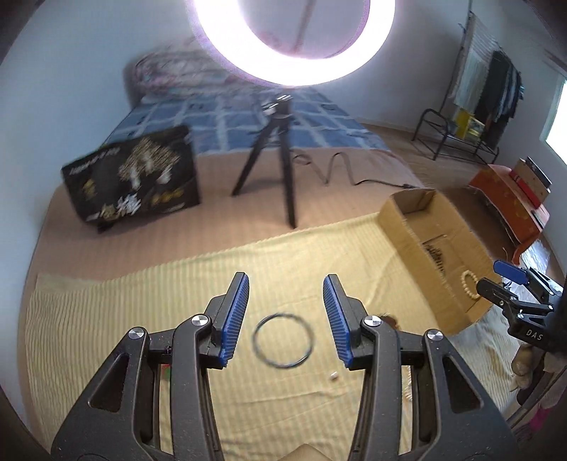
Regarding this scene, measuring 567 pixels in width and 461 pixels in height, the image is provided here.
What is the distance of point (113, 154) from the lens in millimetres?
239

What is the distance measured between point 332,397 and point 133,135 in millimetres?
839

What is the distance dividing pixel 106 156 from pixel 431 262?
0.496m

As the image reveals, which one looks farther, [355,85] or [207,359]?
[355,85]

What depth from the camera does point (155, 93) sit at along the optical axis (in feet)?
2.406

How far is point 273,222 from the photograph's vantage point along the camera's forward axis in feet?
1.183

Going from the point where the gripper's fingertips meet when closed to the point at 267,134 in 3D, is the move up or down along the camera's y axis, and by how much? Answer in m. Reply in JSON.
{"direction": "up", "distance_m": 0.164}

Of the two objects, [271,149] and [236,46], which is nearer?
[236,46]

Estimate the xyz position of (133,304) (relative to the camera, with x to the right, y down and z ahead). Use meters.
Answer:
(-0.201, 0.107, 0.224)

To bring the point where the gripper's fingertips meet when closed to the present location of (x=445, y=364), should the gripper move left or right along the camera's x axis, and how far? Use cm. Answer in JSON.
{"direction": "right", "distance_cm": 5.8}

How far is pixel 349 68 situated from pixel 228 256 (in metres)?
0.313

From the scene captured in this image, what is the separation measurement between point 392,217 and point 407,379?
0.250m

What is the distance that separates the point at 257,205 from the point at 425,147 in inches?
77.48

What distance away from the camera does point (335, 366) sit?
8.39 inches

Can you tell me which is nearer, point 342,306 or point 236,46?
point 342,306

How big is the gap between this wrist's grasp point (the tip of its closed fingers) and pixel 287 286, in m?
0.158

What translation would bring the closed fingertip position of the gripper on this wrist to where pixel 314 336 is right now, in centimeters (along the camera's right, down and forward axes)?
(3.7, 10.1, 10.7)

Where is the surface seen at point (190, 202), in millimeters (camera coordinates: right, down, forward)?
(-161, -36, 350)

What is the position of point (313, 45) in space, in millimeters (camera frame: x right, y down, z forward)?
(35, -215, 197)

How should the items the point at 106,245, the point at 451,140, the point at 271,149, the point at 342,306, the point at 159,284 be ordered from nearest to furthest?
the point at 342,306, the point at 159,284, the point at 106,245, the point at 271,149, the point at 451,140

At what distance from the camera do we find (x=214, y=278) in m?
0.274

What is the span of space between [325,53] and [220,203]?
29.3cm

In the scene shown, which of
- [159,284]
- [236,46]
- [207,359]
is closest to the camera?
[207,359]

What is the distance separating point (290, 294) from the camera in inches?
10.80

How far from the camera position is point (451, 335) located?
237mm

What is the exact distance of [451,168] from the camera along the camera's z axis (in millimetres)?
1447

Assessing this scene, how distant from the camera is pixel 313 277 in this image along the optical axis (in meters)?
0.293
